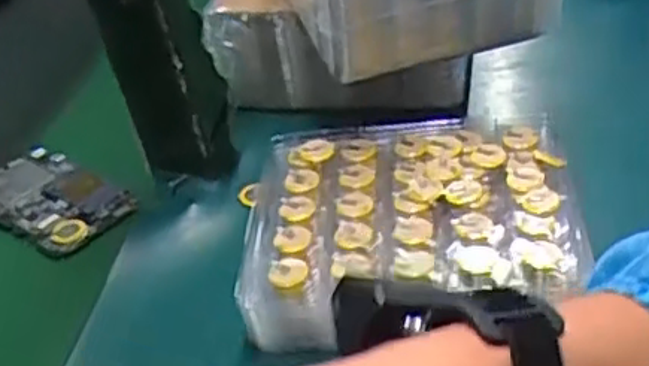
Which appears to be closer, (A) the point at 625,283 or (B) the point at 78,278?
(A) the point at 625,283

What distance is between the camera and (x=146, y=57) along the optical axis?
0.499 m

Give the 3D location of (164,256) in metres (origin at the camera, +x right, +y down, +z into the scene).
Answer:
(-0.094, 0.044, 0.515)

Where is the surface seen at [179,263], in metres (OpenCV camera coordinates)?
(-0.086, 0.048, 0.516)

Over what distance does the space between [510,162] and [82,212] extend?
281 millimetres

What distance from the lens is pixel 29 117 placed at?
39.30 inches

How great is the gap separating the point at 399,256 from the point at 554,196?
8.8 centimetres

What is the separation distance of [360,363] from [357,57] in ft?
0.823

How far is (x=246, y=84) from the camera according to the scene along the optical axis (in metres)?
0.613

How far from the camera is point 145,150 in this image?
0.544 meters

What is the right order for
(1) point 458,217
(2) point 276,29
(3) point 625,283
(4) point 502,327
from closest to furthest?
(4) point 502,327
(3) point 625,283
(1) point 458,217
(2) point 276,29

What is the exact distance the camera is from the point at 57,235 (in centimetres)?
55.5

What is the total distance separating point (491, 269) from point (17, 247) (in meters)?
0.325

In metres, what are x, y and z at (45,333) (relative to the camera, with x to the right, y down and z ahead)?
(-0.198, 0.108, 0.624)

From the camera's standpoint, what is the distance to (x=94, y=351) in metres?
0.494

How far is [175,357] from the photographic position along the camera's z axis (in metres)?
0.500

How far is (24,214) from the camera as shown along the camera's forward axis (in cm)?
57.5

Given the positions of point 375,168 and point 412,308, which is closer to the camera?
point 412,308

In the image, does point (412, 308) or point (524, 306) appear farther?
point (412, 308)

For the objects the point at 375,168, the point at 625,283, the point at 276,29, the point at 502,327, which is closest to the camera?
the point at 502,327

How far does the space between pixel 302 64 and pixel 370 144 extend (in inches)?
4.46

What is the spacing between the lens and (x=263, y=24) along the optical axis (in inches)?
22.60

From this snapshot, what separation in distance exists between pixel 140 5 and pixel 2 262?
0.211 meters
